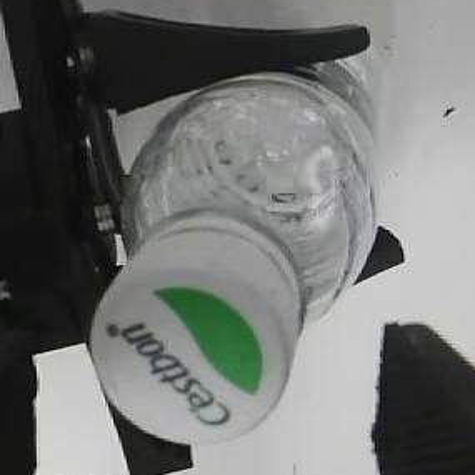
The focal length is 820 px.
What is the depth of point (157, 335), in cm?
12.6
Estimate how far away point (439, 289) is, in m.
0.304
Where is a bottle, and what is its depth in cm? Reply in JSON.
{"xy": [249, 197], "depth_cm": 17.6}
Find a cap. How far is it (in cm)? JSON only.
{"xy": [197, 325], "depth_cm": 12.4}
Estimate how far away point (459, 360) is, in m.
0.105
